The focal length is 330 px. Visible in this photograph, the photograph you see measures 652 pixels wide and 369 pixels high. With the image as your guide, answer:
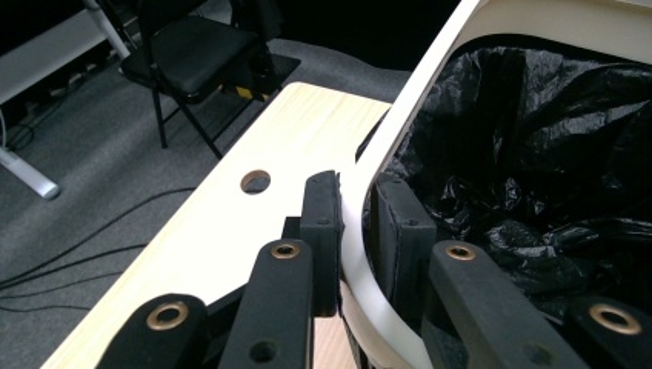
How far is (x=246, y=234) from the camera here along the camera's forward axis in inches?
19.00

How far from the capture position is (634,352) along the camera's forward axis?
0.048 metres

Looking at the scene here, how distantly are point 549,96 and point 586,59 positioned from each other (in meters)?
0.023

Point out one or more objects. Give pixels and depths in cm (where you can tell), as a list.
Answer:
- bag (537, 154): 18.6 cm
- ring (431, 85)

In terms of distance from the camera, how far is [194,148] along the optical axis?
1.510m

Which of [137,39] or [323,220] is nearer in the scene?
[323,220]

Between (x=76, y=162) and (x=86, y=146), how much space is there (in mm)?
97

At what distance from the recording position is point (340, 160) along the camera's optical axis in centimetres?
54.4

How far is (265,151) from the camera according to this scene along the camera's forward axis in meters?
0.578

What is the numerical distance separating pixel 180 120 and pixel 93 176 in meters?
0.457

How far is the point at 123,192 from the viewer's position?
1.408m

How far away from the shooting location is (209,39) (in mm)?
1223

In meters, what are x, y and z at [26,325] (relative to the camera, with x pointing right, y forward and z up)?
(-0.998, 1.110, -0.471)

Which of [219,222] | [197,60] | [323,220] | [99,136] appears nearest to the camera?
[323,220]

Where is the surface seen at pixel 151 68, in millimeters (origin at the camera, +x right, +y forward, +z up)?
(-530, 1011, 354)

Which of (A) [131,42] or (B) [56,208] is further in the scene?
(A) [131,42]

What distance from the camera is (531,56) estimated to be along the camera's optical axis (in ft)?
0.557

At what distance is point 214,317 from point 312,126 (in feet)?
1.807
